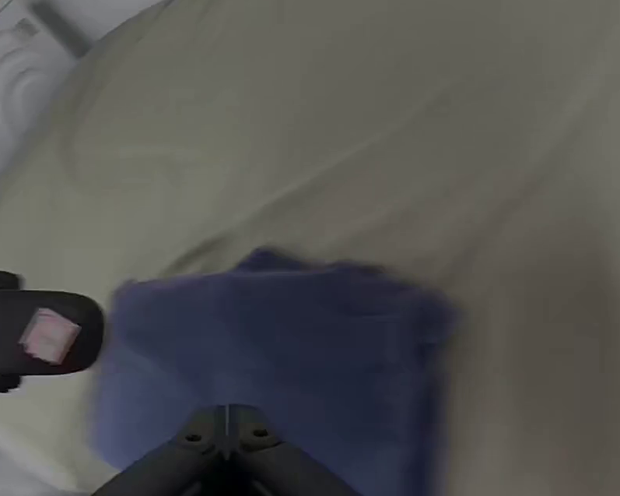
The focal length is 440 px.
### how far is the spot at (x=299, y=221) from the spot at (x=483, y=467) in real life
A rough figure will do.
0.22 meters.

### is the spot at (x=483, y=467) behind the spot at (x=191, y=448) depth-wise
Yep.

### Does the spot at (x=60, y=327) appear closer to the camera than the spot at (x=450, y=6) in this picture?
Yep.

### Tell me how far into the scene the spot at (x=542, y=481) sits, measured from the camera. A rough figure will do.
0.17 meters.

